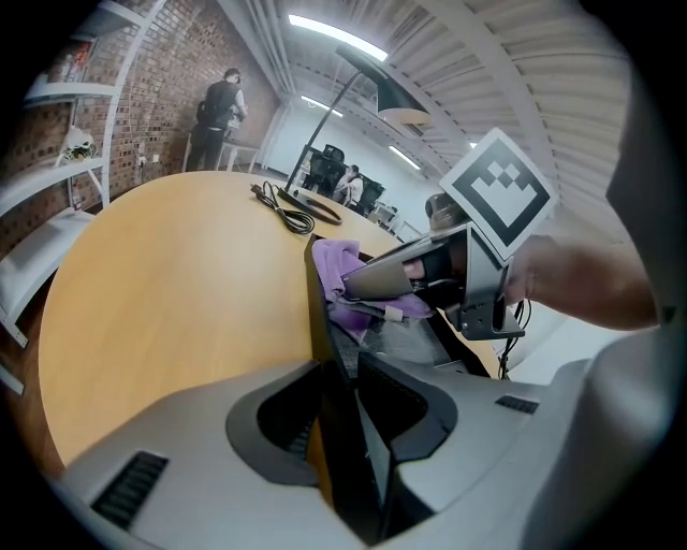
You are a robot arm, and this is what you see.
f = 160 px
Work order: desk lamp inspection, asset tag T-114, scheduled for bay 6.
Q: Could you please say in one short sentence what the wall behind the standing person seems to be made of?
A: The wall seems to be made of brick.
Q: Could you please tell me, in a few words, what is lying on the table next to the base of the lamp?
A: A coiled black cable
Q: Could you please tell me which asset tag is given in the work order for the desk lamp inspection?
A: The asset tag given is T-114.
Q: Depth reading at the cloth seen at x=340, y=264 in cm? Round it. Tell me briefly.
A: About 17cm.
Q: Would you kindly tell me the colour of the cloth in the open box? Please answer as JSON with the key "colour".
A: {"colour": "purple"}
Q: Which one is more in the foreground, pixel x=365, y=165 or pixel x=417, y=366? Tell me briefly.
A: Pixel x=417, y=366, by the look of it.
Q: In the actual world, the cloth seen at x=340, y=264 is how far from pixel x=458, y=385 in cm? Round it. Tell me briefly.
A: roughly 14cm
